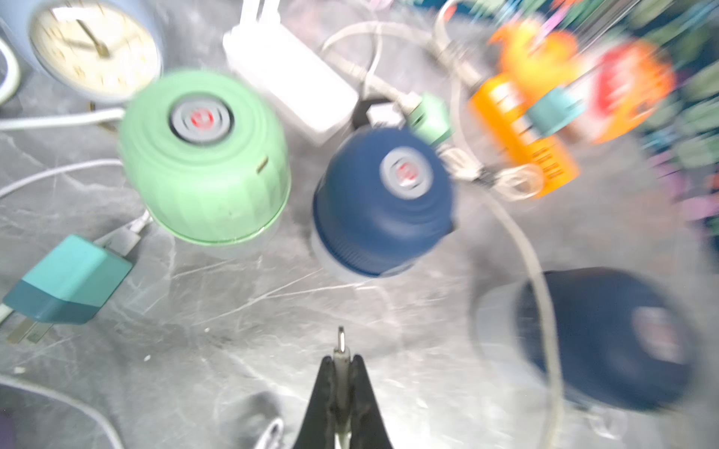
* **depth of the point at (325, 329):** 0.210 metres.
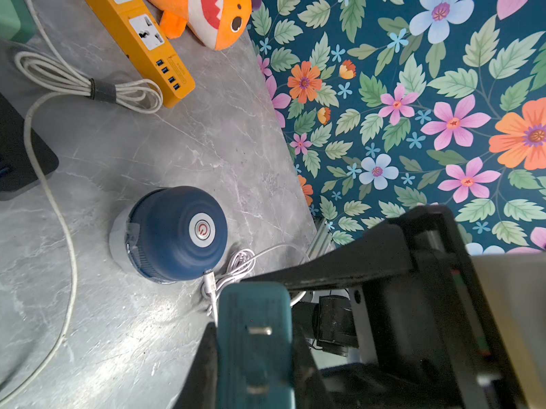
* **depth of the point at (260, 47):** 0.591 metres.
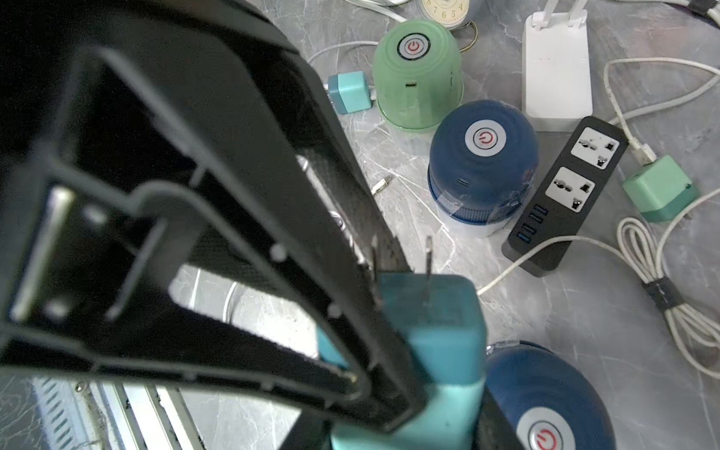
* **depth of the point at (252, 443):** 0.301 metres.
